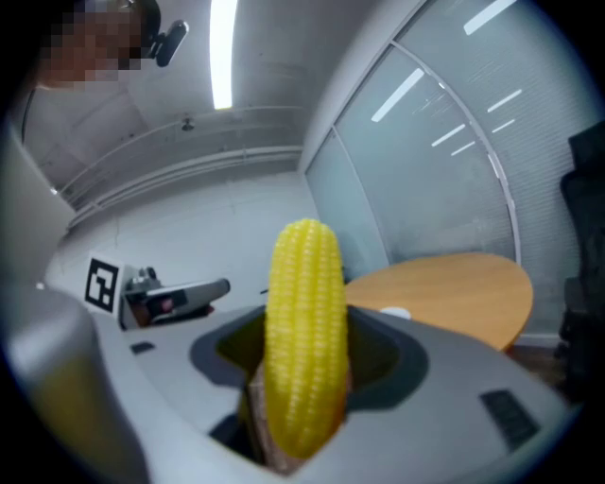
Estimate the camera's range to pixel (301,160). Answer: 2.32 m
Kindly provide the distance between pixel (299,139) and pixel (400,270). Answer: 2.42 m
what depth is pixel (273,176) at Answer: 2.45 m
